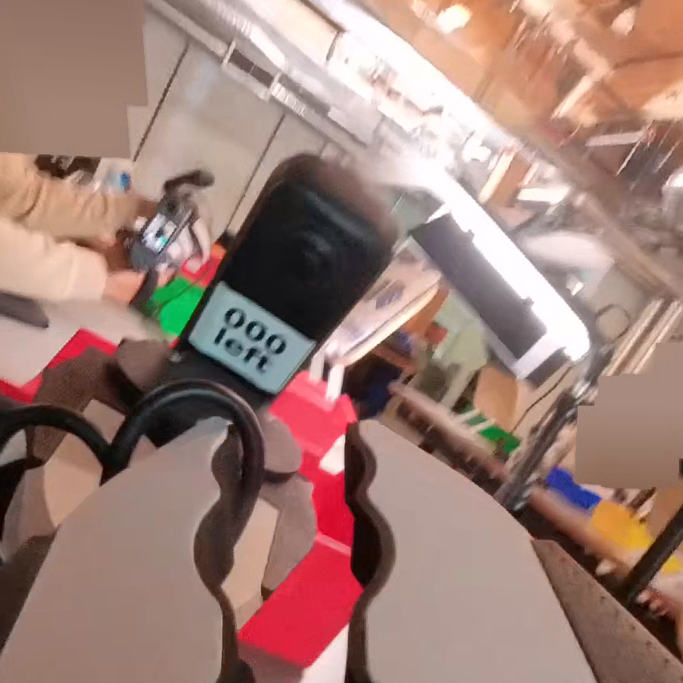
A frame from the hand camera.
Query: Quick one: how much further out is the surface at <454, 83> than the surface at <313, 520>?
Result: 494.5 centimeters
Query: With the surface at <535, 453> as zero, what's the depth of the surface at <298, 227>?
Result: -71.7 centimeters
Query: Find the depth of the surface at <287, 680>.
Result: 40.7 centimeters
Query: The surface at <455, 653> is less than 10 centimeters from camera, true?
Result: yes
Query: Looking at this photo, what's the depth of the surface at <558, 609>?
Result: 8.0 centimeters
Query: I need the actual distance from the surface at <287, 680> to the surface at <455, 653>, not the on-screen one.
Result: 39.3 centimeters
